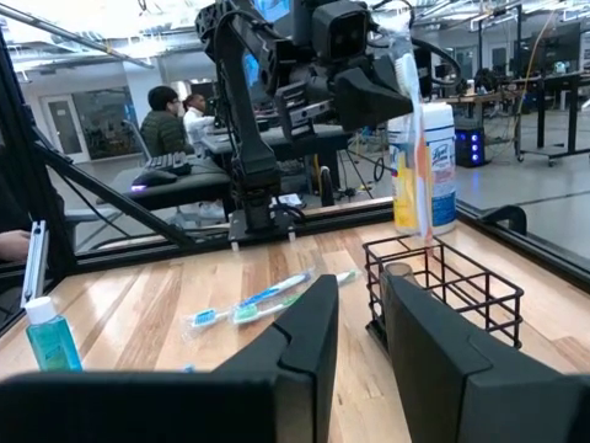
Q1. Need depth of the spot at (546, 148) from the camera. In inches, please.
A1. 185.1

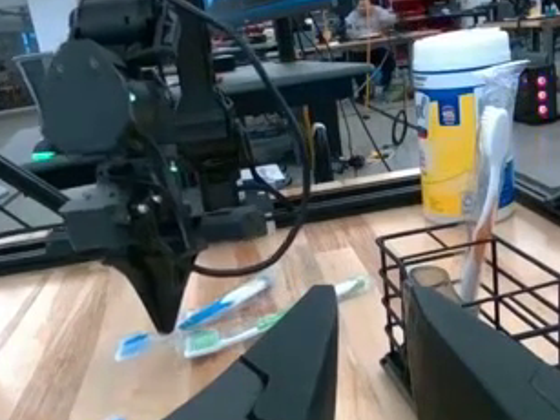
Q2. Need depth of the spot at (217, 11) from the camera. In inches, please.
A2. 54.9

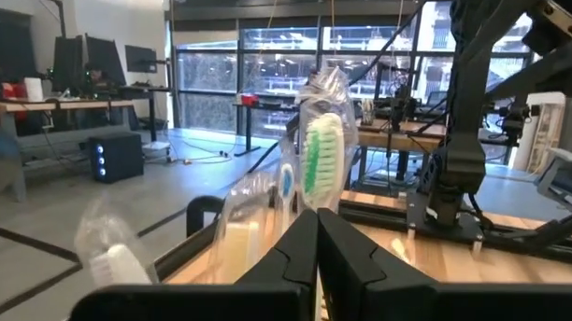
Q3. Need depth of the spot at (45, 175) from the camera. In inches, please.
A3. 131.7

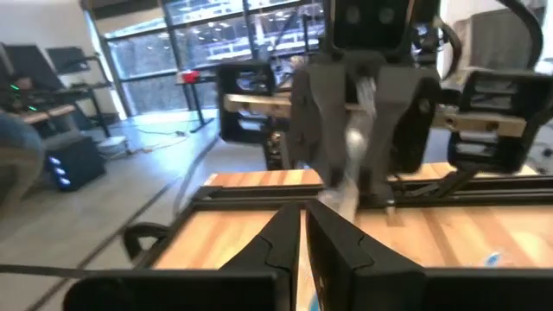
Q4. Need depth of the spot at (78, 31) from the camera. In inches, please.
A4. 173.5

